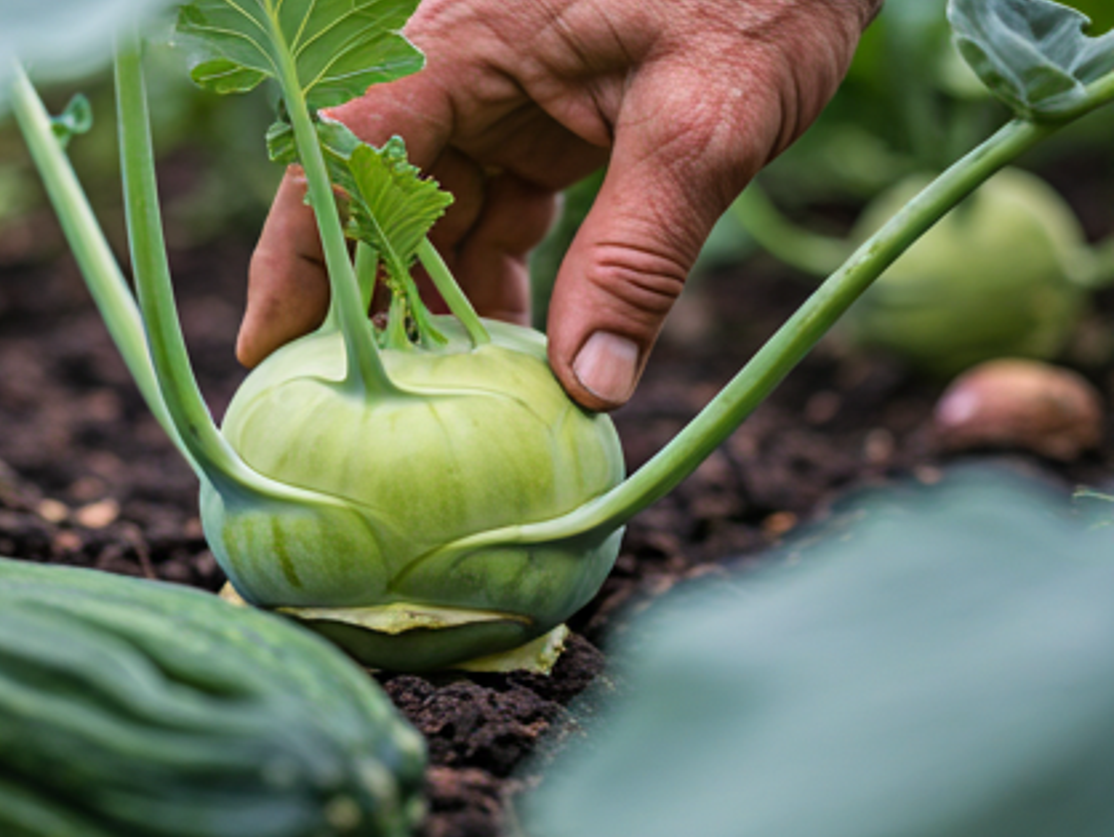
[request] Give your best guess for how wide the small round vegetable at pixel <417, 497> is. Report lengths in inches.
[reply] approx. 3.9in
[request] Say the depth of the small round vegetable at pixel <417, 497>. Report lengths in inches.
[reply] approx. 19.4in
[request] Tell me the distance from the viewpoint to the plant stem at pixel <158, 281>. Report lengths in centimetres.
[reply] approx. 49.1cm
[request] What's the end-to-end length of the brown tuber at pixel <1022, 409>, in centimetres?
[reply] approx. 6.0cm
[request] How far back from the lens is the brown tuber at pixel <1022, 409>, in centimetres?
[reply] approx. 75.4cm
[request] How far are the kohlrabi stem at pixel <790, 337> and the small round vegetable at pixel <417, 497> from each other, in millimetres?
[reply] approx. 98mm
